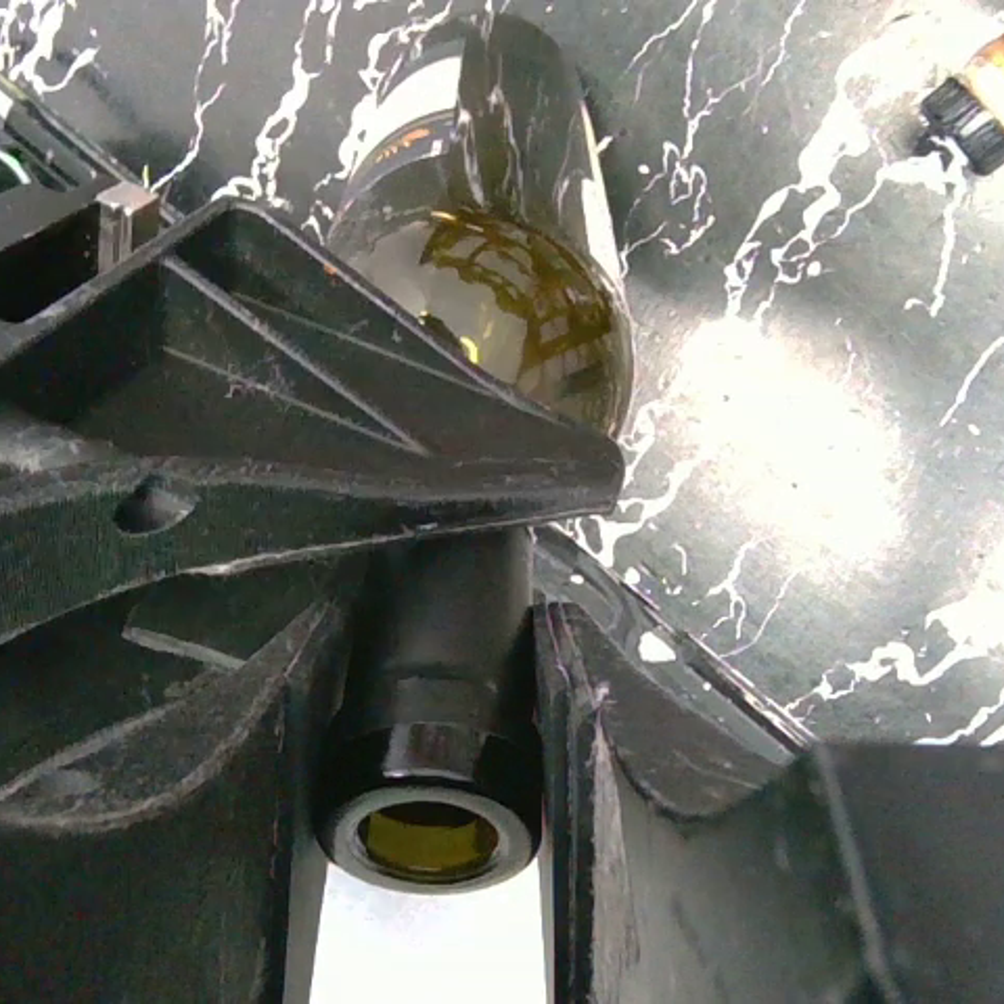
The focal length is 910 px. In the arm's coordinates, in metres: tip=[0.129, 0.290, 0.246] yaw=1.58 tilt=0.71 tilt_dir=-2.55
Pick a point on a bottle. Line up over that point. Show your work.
Bottle: pixel (475, 229)
Where the gripper would land: (724, 398)
Offset right in the picture ≈ -0.011 m
Offset up in the picture ≈ 0.061 m
Picture right, in the arm's axes = (cos(yaw), sin(yaw)) = (cos(1.58), sin(1.58)) = (-0.009, 1.000)
Picture up, in the arm's axes = (-sin(yaw), cos(yaw)) = (-1.000, -0.009)
Move = offset right × picture right + offset up × picture up = -0.011 × (-0.009, 1.000) + 0.061 × (-1.000, -0.009) = (-0.061, -0.012) m
Goal = tip + move = (0.129, 0.290) + (-0.061, -0.012) = (0.068, 0.278) m
Distance to move = √((-0.061)² + (-0.012)²) = 0.062 m
Lined up before the move (within 0.02 m)? 0.062 ≥ 0.02, so no
